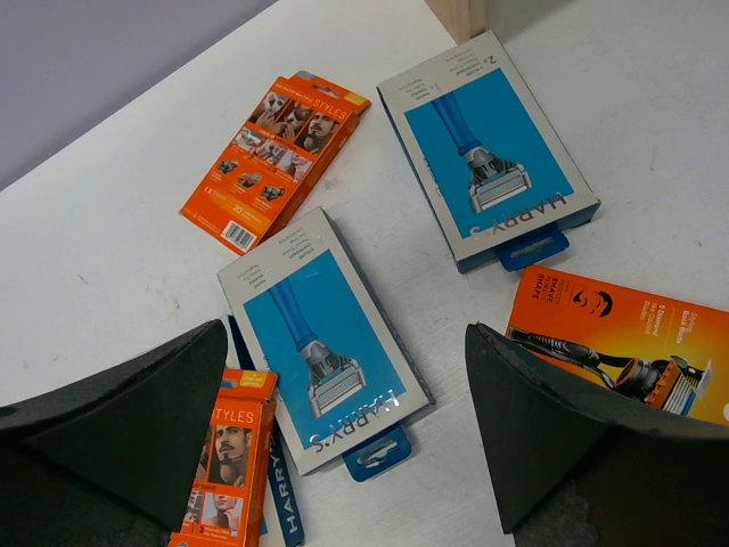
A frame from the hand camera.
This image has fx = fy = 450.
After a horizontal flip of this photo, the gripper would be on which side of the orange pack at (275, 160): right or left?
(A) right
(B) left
B
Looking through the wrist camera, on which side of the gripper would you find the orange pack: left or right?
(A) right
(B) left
B
